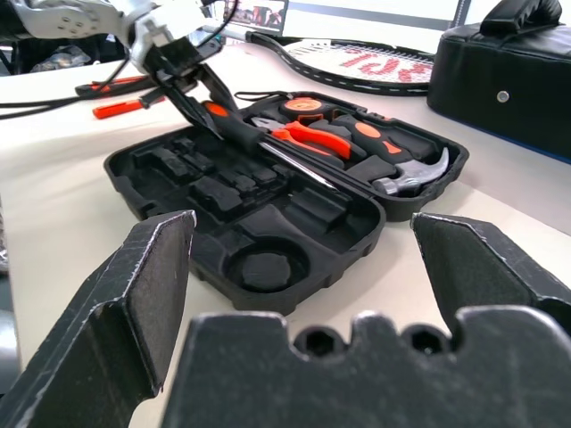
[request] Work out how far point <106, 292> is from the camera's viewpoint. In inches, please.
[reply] 2.4 inches.
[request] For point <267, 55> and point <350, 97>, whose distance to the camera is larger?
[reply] Point <267, 55>.
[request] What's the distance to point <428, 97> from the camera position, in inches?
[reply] 20.1 inches.
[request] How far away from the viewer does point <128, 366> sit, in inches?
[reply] 2.6 inches.
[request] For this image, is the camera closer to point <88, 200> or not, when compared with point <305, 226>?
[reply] No.
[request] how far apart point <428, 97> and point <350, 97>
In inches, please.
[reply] 4.5 inches.
